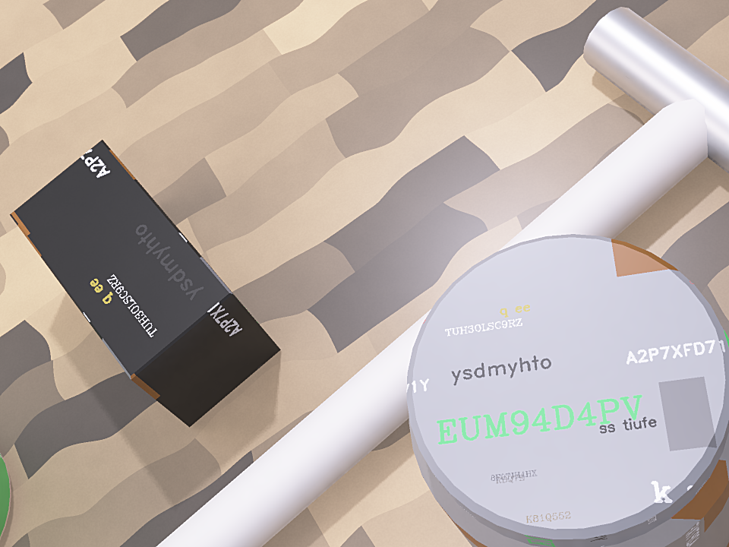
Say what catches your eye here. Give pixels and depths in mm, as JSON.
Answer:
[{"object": "jar", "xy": [574, 400], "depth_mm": 284}]

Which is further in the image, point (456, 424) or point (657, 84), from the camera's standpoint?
point (657, 84)

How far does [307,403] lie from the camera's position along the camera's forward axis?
1.468ft

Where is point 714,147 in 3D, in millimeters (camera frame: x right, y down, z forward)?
(130, -47, 429)

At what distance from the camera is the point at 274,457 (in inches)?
16.31

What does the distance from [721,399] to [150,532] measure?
24.6cm

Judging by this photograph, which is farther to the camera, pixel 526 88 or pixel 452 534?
pixel 526 88

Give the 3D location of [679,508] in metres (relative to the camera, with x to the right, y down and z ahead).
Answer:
(0.075, 0.056, 0.277)

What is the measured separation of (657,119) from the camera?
0.435 metres

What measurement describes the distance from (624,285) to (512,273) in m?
0.029

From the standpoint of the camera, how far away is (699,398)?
0.276 m

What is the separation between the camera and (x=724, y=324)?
418mm

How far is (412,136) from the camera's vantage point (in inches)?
19.25

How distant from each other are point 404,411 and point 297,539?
0.062 meters

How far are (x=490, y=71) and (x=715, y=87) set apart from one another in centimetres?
10.0

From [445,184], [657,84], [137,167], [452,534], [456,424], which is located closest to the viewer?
[456,424]

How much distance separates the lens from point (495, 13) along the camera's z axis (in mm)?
506

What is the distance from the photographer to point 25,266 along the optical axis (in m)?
0.512
